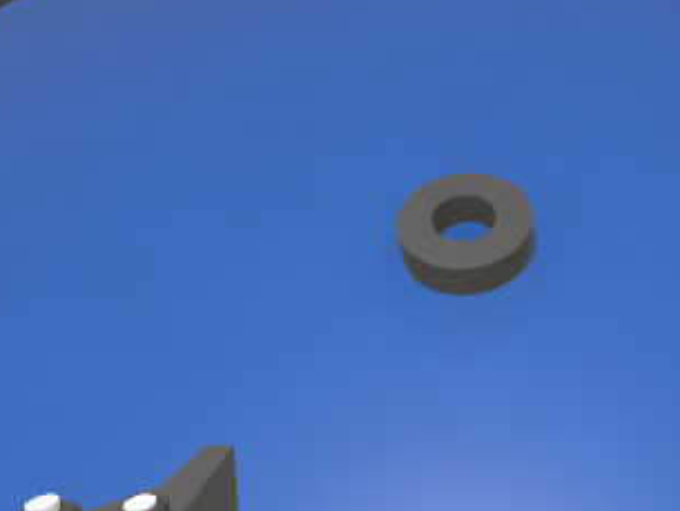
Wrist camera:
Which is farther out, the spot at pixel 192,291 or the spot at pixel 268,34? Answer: the spot at pixel 268,34
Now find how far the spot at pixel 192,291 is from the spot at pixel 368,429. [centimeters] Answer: 12.5 centimeters
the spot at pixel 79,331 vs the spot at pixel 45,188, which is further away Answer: the spot at pixel 45,188
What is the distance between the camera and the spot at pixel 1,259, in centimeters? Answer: 40.6 centimeters
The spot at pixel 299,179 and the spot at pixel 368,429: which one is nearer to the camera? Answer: the spot at pixel 368,429
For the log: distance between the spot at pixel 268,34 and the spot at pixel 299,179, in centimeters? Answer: 18.1 centimeters
